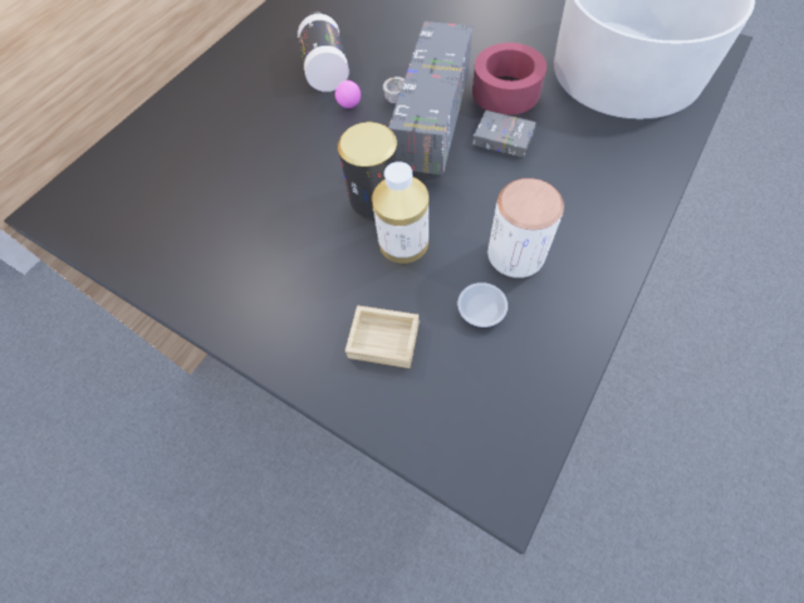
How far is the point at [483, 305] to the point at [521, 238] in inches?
4.0 inches.
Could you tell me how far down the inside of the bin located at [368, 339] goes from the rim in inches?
0.7 inches.
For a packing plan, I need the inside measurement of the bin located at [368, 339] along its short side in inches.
2.0 inches.
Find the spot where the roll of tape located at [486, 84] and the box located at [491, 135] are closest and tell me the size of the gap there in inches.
0.8 inches.
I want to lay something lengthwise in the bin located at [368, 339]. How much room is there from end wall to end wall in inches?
2.6 inches.
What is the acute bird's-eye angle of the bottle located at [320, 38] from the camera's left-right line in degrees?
78°.
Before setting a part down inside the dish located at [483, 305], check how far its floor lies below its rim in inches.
0.4 inches.
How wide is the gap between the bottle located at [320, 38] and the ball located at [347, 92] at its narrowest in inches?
0.9 inches.
